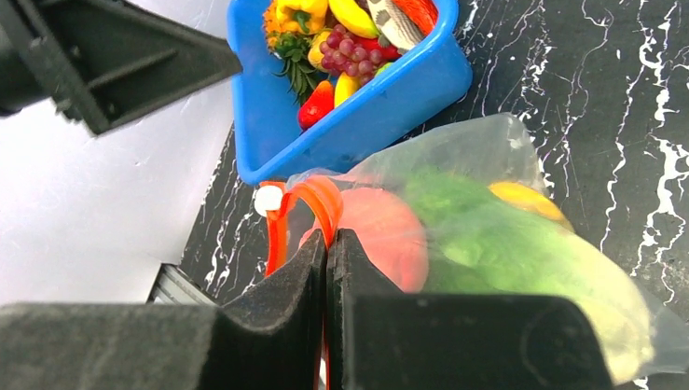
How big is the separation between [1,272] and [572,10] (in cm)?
86.0

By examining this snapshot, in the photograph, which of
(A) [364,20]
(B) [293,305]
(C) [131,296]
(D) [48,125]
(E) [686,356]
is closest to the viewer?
(B) [293,305]

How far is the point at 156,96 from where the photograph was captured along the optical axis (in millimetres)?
222

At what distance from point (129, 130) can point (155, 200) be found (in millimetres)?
138

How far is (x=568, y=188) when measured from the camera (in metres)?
0.36

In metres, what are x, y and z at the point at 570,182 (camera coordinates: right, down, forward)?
(0.207, -0.012, 0.365)

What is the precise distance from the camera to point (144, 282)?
790mm

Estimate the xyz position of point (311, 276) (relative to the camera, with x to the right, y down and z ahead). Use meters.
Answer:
(-0.008, 0.020, 0.099)

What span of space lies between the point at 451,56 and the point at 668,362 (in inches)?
12.31

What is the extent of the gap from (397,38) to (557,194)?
0.817 feet

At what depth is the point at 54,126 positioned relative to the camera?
0.64 metres

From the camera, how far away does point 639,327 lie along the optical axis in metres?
0.27

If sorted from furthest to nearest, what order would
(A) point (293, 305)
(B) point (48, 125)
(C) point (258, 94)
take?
1. (B) point (48, 125)
2. (C) point (258, 94)
3. (A) point (293, 305)

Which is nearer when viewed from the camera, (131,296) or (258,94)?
(258,94)

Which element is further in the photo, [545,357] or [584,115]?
[584,115]

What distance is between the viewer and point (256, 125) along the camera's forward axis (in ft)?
1.79

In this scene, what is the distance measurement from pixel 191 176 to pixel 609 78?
0.71 m

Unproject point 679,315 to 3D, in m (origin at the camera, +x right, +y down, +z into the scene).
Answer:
(0.245, 0.088, 0.289)

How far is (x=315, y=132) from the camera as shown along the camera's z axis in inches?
16.59

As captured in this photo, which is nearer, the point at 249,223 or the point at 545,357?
the point at 545,357

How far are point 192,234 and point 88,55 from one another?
61.7 cm

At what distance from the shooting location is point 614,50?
14.60 inches

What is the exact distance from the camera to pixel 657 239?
310mm
